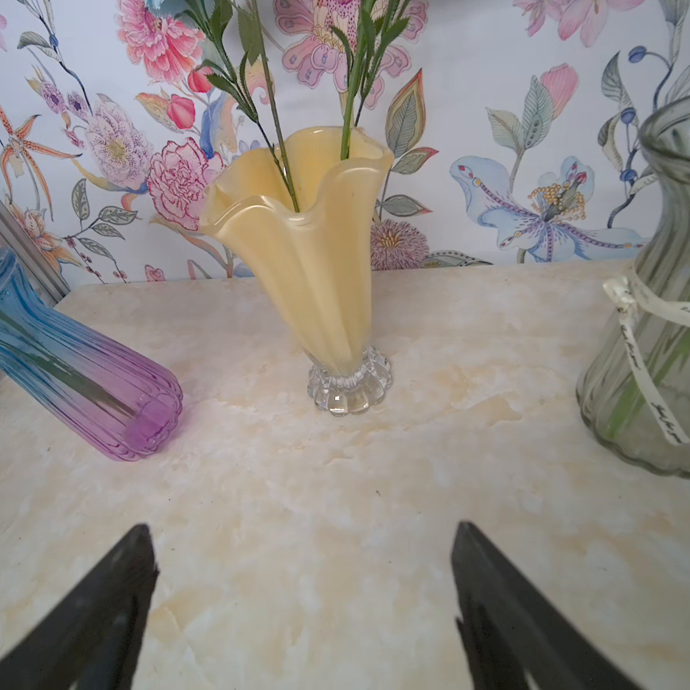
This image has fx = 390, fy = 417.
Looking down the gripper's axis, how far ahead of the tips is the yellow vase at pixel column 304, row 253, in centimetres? 19.0
